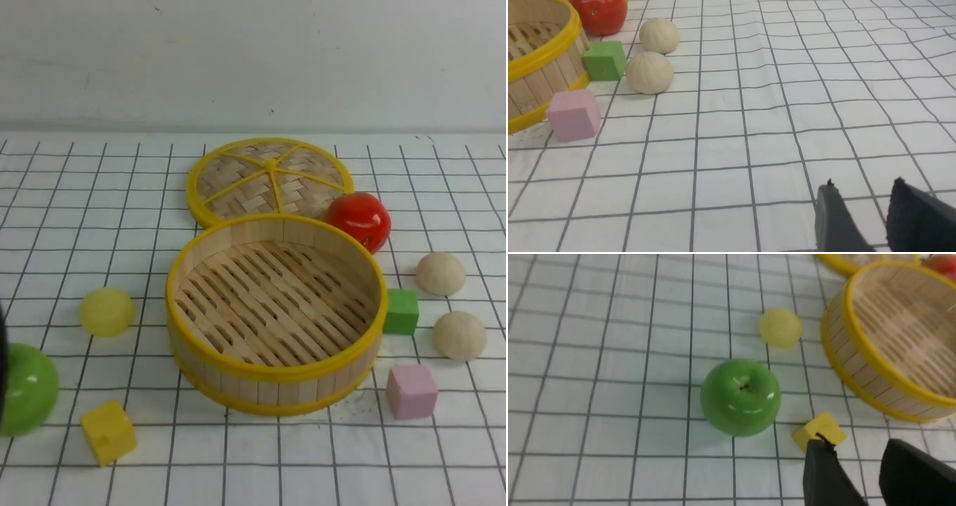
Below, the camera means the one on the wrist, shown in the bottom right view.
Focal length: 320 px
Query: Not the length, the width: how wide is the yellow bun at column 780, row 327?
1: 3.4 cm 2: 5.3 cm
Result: 2
